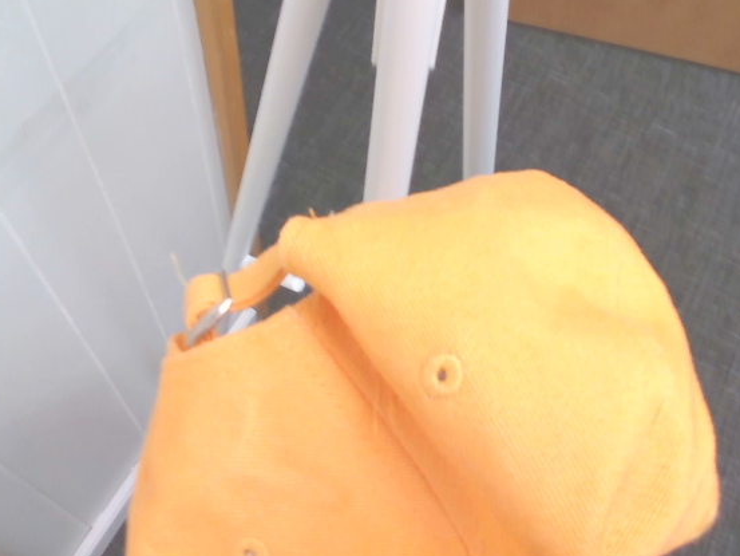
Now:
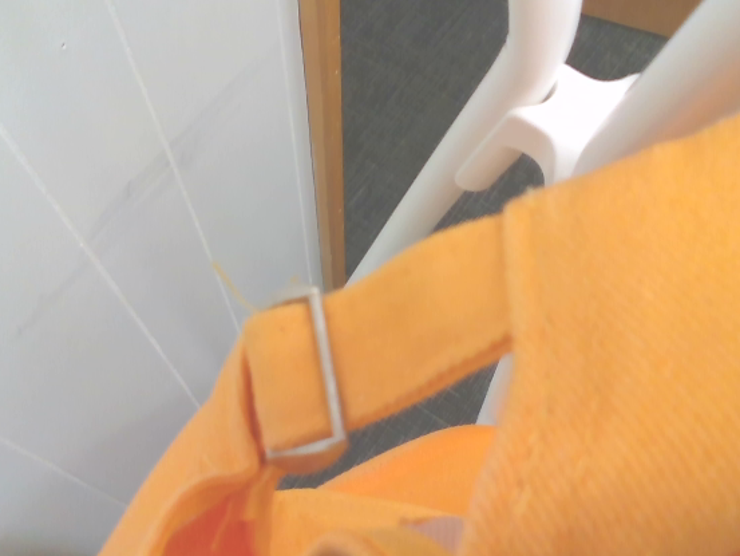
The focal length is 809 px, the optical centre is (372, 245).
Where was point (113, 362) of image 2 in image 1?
[22, 327]
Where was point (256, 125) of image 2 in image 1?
[154, 80]
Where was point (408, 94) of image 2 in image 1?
[314, 95]
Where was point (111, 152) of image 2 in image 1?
[4, 86]
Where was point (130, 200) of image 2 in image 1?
[27, 143]
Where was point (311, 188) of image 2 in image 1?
[217, 160]
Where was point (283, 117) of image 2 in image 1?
[181, 76]
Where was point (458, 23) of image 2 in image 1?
[357, 26]
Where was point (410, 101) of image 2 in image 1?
[316, 101]
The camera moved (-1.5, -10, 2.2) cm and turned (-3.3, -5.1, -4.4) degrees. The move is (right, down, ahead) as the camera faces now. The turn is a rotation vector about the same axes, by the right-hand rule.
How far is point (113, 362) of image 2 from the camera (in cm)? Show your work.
Same point in image 1: (22, 327)
Lens distortion: small
Without the rotation = (22, 327) rotated by (3.3, 5.1, 4.4) degrees = (102, 255)
Disparity in y = 255 - 362 = -107 px
Pixels from centre = 255 - 245 = 10 px
Depth = (focal length * move down - pixels from centre * move ahead) / disparity = (809 * (-10) - 10 * 2.2) / (-107) = (-8090 - 22) / (-107) = -8112 / (-107) = 75.8 cm
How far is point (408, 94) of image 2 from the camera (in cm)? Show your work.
Same point in image 1: (314, 95)
Lens distortion: small
Without the rotation = (314, 95) rotated by (3.3, 5.1, 4.4) degrees = (399, 45)
Disparity in y = 45 - 94 = -49 px
Pixels from centre = 45 - 245 = -200 px
Depth = (focal length * move down - pixels from centre * move ahead) / disparity = (809 * (-10) - (-200) * 2.2) / (-49) = (-8090 - (-440)) / (-49) = -7650 / (-49) = 156.1 cm
